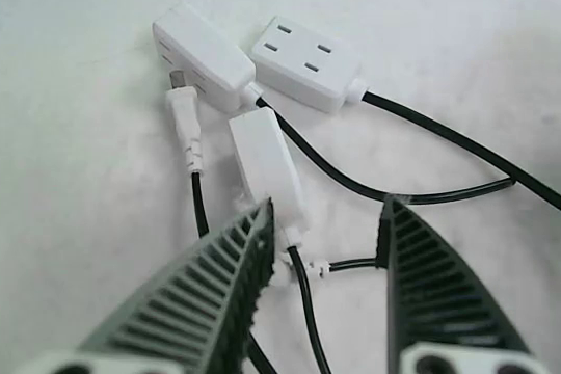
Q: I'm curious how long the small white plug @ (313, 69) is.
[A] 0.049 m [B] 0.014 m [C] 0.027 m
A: [A] 0.049 m
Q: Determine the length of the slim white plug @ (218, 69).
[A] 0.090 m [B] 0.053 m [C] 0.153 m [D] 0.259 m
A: [B] 0.053 m
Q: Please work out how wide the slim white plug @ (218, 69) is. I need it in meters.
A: 0.025 m
